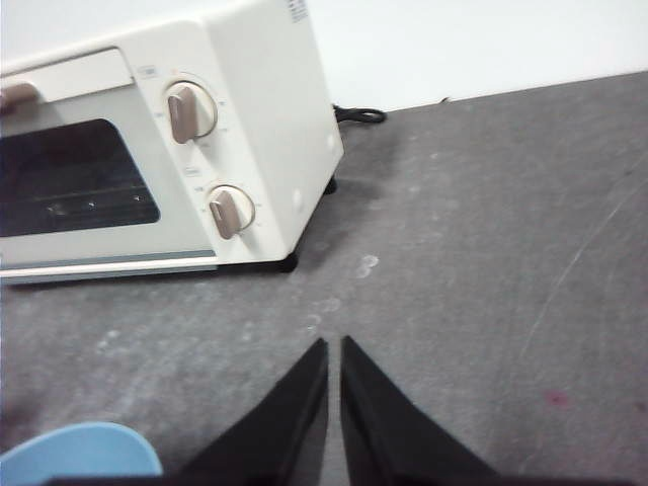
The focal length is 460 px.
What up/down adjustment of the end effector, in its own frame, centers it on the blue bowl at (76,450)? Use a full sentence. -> Seen from the wrist camera, the blue bowl at (76,450) sits off the gripper axis vertically, at 10.1 cm down.
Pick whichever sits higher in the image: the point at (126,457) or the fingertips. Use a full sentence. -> In the image, the fingertips appear higher than the point at (126,457).
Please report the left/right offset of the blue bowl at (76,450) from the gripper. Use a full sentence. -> The side offset from the fingertips to the blue bowl at (76,450) works out to 12.4 cm left.
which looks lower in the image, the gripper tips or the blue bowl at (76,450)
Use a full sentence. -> In the image, the blue bowl at (76,450) appears lower than the gripper tips.
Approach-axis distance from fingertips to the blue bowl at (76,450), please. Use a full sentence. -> The axial distance from the jaws to the blue bowl at (76,450) is 6.5 cm.
